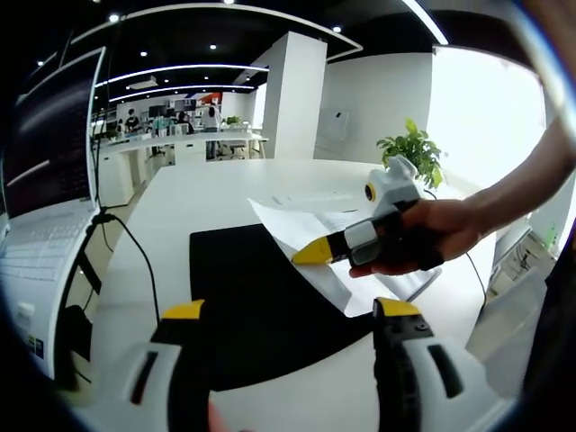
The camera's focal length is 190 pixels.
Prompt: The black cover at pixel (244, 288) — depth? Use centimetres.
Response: 27.3 centimetres.

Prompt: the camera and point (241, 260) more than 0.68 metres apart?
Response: No.

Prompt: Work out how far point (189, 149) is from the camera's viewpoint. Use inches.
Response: 77.5 inches.

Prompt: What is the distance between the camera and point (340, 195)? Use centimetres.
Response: 67.5 centimetres.

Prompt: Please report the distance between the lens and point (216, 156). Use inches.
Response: 162.4 inches.

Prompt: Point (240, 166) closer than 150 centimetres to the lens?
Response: Yes.

